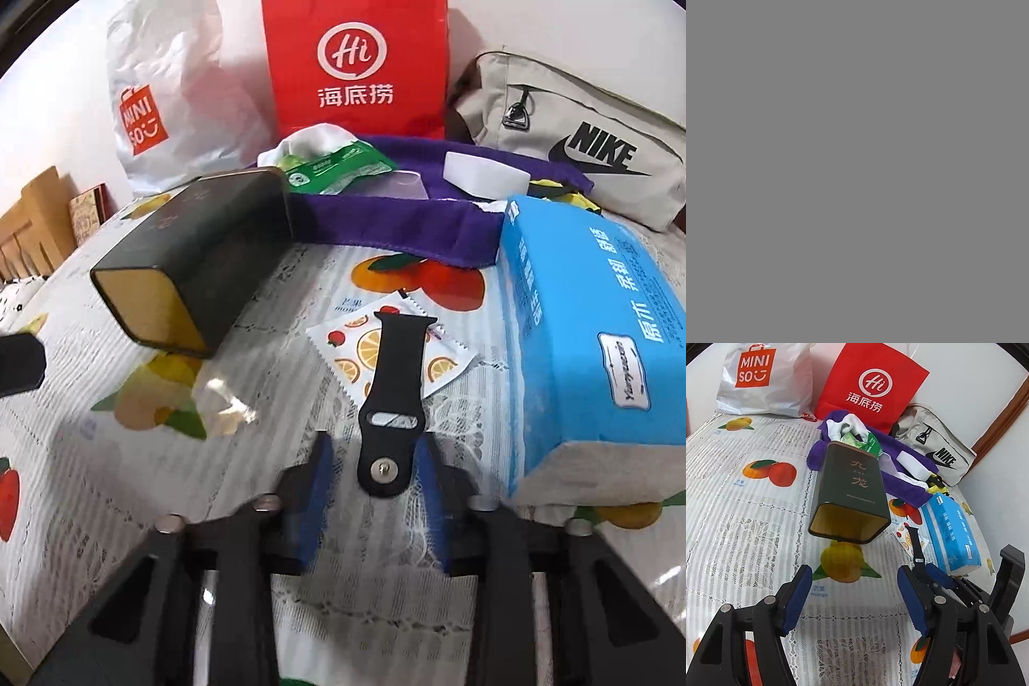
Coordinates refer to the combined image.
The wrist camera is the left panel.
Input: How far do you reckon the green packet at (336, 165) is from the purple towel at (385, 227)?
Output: 9.8 cm
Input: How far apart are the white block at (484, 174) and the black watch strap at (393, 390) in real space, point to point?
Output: 19.8 cm
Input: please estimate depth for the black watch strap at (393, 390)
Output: 14.3 cm
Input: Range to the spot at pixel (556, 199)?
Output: 18.6 cm
